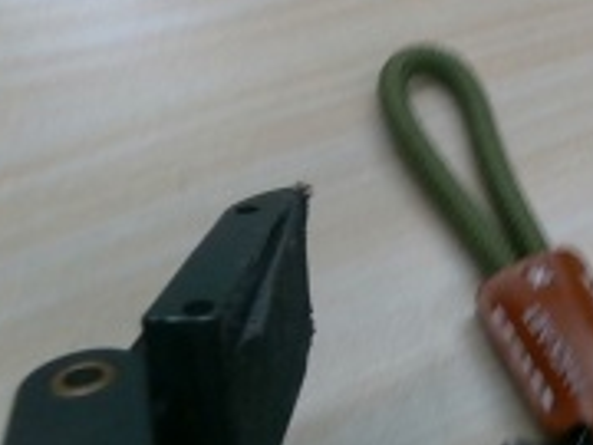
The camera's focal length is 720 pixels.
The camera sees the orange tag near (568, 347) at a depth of 5in.
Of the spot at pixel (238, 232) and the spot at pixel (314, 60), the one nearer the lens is the spot at pixel (238, 232).
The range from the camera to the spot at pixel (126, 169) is 6in.
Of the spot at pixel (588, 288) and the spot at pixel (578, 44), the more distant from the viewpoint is the spot at pixel (578, 44).
